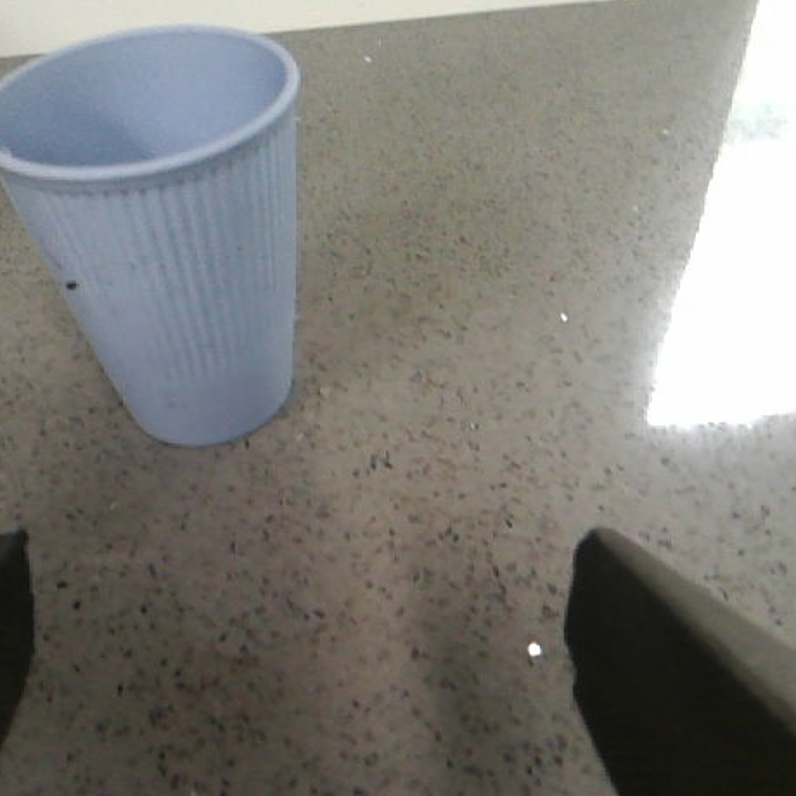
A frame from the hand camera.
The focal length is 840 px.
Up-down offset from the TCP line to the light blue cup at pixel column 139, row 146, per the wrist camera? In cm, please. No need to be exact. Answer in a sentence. In the end effector frame, the vertical misalignment between the approach axis and the light blue cup is 4 cm up.
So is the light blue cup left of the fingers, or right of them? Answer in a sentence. From the hand's current position, the light blue cup is to the left.
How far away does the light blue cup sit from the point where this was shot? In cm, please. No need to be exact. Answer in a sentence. From the look of it, the light blue cup is 26 cm from the camera.
